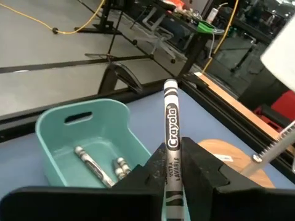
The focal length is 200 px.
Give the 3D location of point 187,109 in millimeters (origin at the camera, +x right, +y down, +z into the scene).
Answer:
(80, -2, 399)

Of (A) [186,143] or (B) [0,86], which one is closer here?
(A) [186,143]

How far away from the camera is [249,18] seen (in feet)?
9.512

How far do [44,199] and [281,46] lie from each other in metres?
0.197

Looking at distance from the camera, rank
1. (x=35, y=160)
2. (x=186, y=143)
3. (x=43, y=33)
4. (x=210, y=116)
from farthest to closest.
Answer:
(x=43, y=33) → (x=210, y=116) → (x=35, y=160) → (x=186, y=143)

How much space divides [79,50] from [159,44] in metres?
1.304

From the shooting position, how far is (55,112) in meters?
0.188

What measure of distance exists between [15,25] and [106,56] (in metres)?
0.918

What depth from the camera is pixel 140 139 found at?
11.28 inches

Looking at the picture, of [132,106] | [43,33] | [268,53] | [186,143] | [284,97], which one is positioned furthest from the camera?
[284,97]

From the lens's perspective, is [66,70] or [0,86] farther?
[66,70]

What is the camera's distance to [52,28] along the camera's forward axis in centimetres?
219.1

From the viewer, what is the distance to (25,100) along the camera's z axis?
1312 mm

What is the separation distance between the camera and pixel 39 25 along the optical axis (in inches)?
83.18

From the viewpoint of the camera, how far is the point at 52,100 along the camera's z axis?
1.405 metres

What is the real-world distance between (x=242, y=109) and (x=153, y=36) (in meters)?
2.736

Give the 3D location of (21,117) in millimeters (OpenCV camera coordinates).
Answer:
(-138, 7, 216)

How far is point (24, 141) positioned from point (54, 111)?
6.4 centimetres

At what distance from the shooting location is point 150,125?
31.9 centimetres

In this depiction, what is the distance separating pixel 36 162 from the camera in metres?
0.203

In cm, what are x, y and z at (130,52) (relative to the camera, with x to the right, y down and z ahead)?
(-22.2, -74.4, 257.3)

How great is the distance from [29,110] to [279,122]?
2.399m

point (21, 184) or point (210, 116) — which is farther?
point (210, 116)
